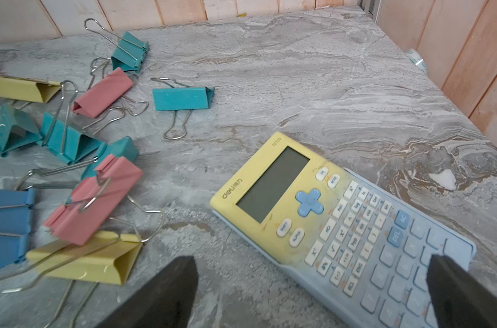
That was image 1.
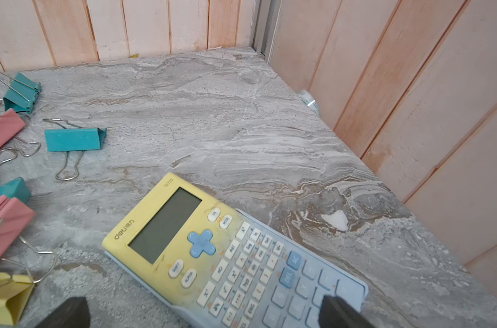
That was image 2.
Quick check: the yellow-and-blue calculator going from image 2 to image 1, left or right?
right

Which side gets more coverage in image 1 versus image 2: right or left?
left

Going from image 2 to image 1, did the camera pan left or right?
left

